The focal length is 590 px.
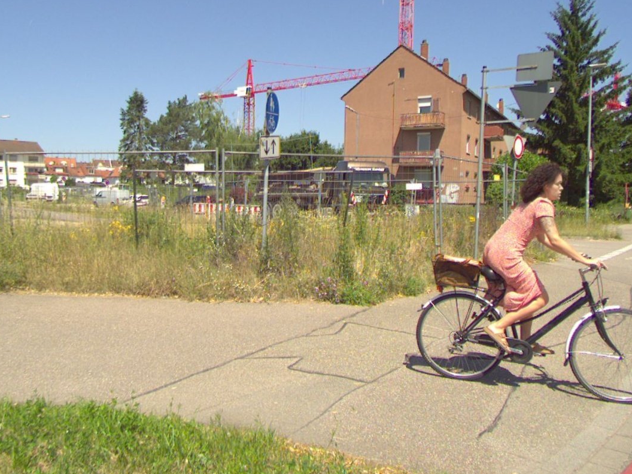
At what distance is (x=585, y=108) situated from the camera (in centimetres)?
5322

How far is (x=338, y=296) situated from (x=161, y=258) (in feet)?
8.31

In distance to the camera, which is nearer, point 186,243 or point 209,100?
point 186,243

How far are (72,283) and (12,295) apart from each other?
2.56ft

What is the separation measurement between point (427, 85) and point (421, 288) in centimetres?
4459

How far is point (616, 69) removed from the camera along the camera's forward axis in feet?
169

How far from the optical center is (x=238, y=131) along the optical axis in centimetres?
7119

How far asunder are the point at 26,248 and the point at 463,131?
42264mm

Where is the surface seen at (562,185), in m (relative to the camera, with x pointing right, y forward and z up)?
(18.50, 49.08, 3.91)

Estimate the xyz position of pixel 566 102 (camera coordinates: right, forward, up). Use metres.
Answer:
(19.89, 51.66, 10.58)

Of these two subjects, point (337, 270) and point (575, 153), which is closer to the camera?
point (337, 270)

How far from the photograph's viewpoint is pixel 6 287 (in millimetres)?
7693

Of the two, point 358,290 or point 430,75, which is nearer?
point 358,290

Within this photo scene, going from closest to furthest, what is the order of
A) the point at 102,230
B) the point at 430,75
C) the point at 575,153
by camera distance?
the point at 102,230 → the point at 430,75 → the point at 575,153

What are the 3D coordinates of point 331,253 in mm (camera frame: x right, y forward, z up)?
(196, 8322, -218)

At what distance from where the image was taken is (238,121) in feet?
229

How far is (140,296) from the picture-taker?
25.0ft

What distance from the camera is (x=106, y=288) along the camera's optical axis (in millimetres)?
7763

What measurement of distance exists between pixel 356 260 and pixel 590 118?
49.2 m

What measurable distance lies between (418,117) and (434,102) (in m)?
1.93

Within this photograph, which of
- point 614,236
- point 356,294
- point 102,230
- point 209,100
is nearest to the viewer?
point 356,294

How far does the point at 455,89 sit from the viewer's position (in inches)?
1837

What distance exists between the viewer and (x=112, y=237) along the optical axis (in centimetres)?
1023
